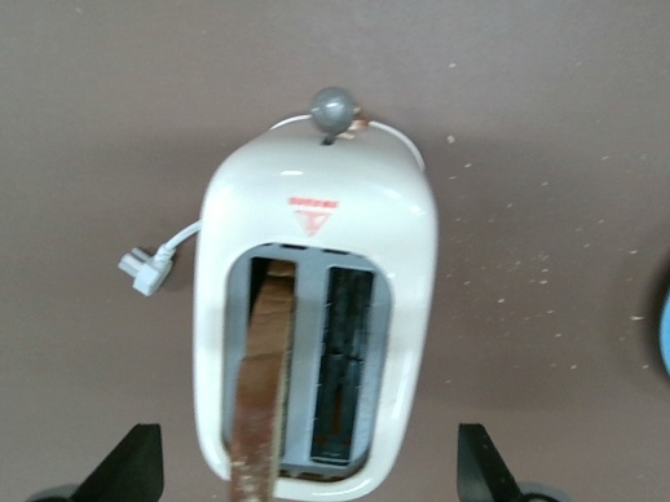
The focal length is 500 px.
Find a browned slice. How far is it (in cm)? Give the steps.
Position in the image: (263, 371)
Edges: (237, 390), (285, 394)
Size in pixels = √((285 - 237)² + (394 - 390)²) = 48 px
Real size ≈ 2.1 cm
Depth = focal length · real size / size in pixels = 500 · 2.1 / 48 = 21.9 cm
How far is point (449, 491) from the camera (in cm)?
50.2
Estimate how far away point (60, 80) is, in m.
0.396
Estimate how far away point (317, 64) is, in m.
0.381
